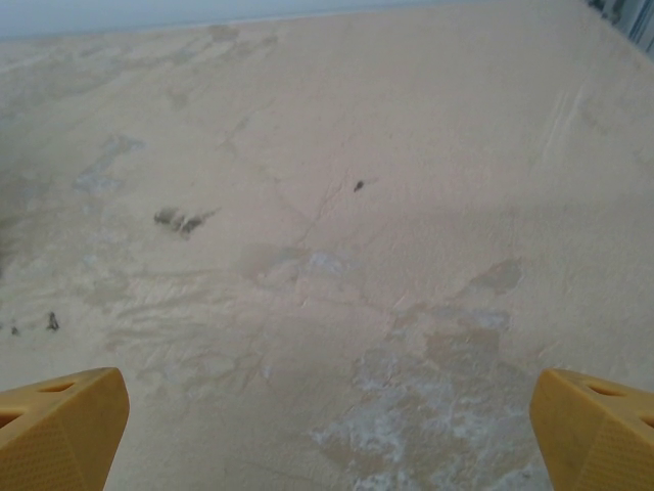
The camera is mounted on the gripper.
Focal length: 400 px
Q1. What depth does the camera see pixel (482, 410) at?
A: 14 cm
B: 5 cm
C: 8 cm
A1. A

Q2. Looking at this photo, what's the depth of pixel (168, 428)?
A: 10 cm
B: 15 cm
A2. B

Q3. What's the distance to pixel (82, 30) from the camera position?
A: 41 cm
B: 82 cm
C: 167 cm
A3. A

Q4. Which is more close to camera, pixel (499, 409) or pixel (321, 224)?
A: pixel (499, 409)
B: pixel (321, 224)
A4. A

